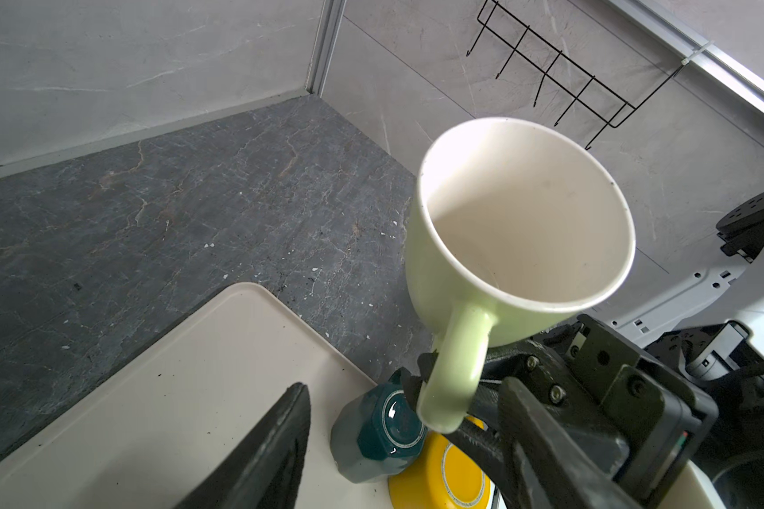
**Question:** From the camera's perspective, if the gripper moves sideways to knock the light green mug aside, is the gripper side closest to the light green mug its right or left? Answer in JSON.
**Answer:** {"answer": "right"}

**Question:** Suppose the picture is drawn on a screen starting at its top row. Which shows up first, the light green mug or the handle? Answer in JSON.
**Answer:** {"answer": "the light green mug"}

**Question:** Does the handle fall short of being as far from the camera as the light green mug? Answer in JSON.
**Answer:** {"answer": "yes"}

